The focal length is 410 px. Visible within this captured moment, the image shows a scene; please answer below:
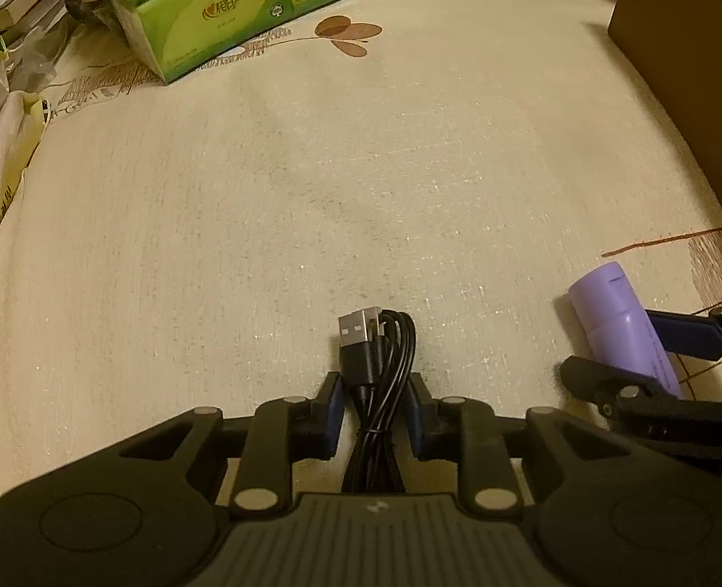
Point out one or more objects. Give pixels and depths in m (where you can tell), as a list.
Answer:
- cream tablecloth (333, 182): 0.217 m
- coiled black USB cable (383, 352)
- tube (618, 319): 0.143 m

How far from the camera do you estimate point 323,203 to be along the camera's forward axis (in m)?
0.211

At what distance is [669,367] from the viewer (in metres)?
0.133

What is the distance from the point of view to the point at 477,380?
0.161 meters

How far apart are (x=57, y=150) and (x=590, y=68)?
46.2cm

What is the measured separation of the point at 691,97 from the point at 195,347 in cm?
37.1

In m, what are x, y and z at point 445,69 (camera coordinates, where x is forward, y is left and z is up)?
(0.263, -0.061, 0.164)

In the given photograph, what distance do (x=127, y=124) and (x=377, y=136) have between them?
0.659 ft

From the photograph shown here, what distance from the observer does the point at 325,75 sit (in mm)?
266

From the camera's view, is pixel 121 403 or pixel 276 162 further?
pixel 276 162

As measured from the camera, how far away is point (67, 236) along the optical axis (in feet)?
0.716

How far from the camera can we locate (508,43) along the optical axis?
0.925 ft

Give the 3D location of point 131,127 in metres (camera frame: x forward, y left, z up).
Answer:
(0.261, 0.179, 0.126)

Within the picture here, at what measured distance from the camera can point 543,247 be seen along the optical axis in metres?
0.190

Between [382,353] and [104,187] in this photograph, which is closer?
[382,353]

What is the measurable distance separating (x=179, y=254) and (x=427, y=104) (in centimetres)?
17.8

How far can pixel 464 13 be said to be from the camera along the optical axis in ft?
1.012
